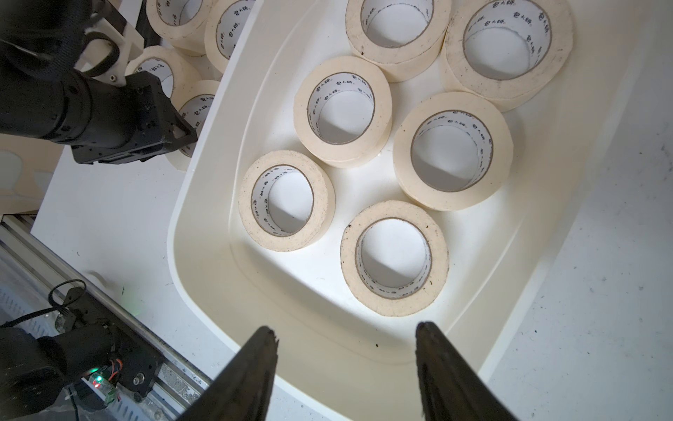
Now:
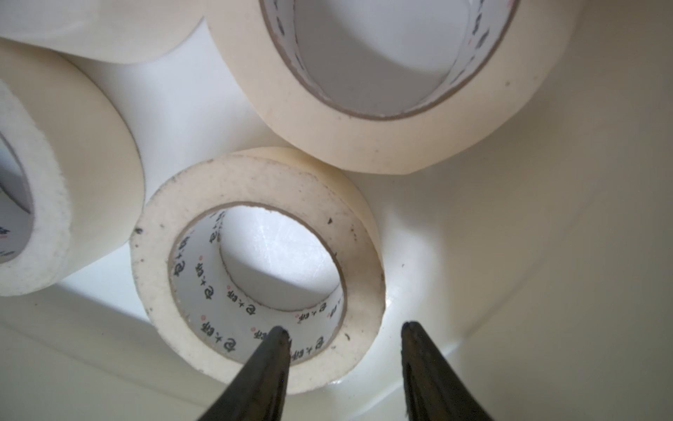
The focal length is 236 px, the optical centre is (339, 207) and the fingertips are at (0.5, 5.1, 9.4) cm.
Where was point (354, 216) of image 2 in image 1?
[437, 226]
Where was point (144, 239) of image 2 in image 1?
[351, 229]
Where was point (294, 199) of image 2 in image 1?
[414, 217]
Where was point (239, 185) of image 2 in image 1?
[393, 211]
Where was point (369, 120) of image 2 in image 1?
[444, 192]
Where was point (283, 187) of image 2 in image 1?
[410, 212]
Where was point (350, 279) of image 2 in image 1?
[434, 252]
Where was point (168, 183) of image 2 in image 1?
[366, 208]
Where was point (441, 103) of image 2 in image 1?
[469, 188]
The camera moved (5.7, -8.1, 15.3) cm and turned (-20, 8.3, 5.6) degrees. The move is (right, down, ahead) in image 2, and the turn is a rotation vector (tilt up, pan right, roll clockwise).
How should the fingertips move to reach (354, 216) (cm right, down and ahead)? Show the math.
Match in image 1: (437, 226)
Lens distortion: small
Without the rotation = (437, 226) rotated by (20, -8.3, -5.6) degrees = (399, 135)
Parallax in y = 135 − 216 = -81 px
Pixels from centre = 135 − 207 = -72 px
Depth = (focal length × move down − pixels from centre × move ahead) / parallax = (236 × (-8.1) − (-72) × 15.3) / (-81) = (-1911.6 − (-1101.6)) / (-81) = -810 / (-81) = 10.0 cm
Right of the camera = (x − centre x) × depth / focal length = (354 − 339) × 10.0 / 236 = 0.6 cm
Down from the camera = (y − centre y) × depth / focal length = (216 − 207) × 10.0 / 236 = 0.4 cm
From the fingertips = (right, down, depth) − fingertips = (0.6, 0.4, 10.0) − (0.5, 5.1, 9.4) = (0.1, -4.7, 0.6) cm
Between the fingers? no
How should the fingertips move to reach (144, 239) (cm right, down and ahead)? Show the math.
Match in image 1: (351, 229)
Lens distortion: small
Without the rotation = (351, 229) rotated by (20, -8.3, -5.6) degrees = (314, 146)
Parallax in x = 314 − 144 = 170 px
Pixels from centre = 314 − 339 = -25 px
Depth = (focal length × move right − pixels from centre × move ahead) / parallax = (236 × 5.7 − (-25) × 15.3) / 170 = (1345.2 − (-382.5)) / 170 = 1727.7 / 170 = 10.2 cm
Right of the camera = (x − centre x) × depth / focal length = (144 − 339) × 10.2 / 236 = -8.4 cm
Down from the camera = (y − centre y) × depth / focal length = (239 − 207) × 10.2 / 236 = 1.4 cm
From the fingertips = (right, down, depth) − fingertips = (-8.4, 1.4, 10.2) − (0.5, 5.1, 9.4) = (-8.9, -3.7, 0.8) cm
Between the fingers? no
